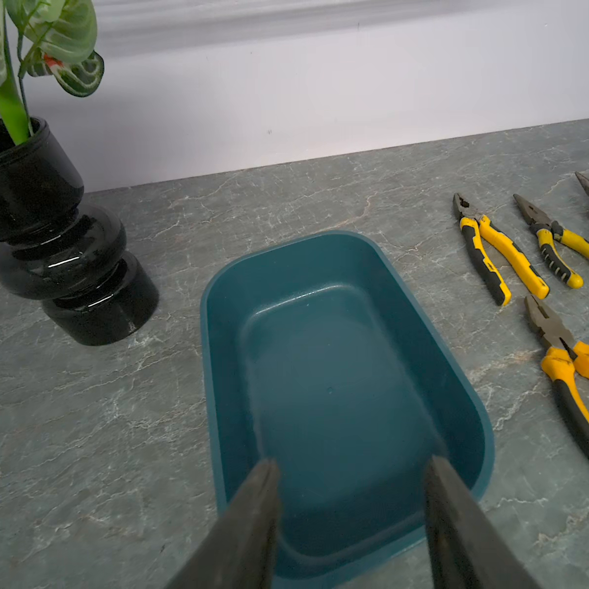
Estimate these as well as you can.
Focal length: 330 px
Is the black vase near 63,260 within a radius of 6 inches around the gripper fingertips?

no

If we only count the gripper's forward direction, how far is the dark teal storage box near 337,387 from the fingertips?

approximately 16.1 centimeters

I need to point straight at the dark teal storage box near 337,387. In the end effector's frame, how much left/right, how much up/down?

0.5 centimeters left, 11.5 centimeters down

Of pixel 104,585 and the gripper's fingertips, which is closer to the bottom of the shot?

pixel 104,585

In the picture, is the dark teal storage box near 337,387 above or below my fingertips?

above

